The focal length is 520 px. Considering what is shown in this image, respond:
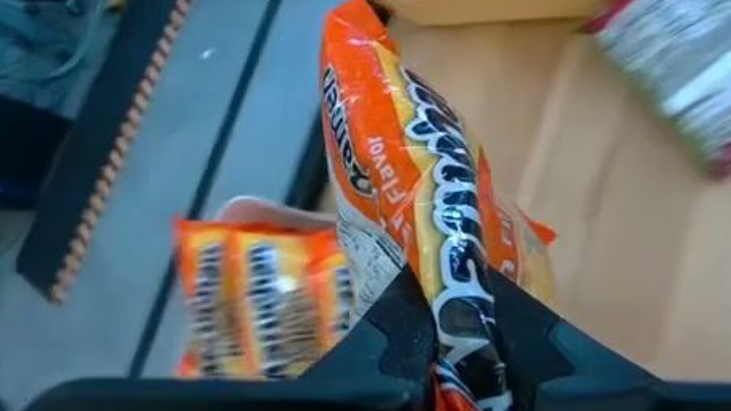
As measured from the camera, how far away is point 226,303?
10.84 inches

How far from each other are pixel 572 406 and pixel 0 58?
8.724 feet

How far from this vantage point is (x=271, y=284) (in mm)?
267

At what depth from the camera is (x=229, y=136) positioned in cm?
172.5

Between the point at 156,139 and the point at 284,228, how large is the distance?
1.790 meters

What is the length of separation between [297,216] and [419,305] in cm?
24.0

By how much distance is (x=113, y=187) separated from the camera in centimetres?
200.1

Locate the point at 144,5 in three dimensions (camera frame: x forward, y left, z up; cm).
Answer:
(222.5, 94.2, 85.3)

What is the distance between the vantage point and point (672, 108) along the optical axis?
0.804ft

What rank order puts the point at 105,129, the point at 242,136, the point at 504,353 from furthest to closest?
the point at 105,129
the point at 242,136
the point at 504,353

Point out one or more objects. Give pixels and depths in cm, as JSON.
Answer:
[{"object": "orange-yellow packet", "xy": [412, 234], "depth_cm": 9.0}]

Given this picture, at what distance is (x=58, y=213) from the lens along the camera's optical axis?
2.134 metres

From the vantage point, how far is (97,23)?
223.3cm

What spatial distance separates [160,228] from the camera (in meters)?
1.772

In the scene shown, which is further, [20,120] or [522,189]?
[20,120]

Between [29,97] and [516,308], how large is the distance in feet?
8.638

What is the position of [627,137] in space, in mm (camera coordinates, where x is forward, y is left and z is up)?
(285, -148, 38)

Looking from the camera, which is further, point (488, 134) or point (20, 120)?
point (20, 120)
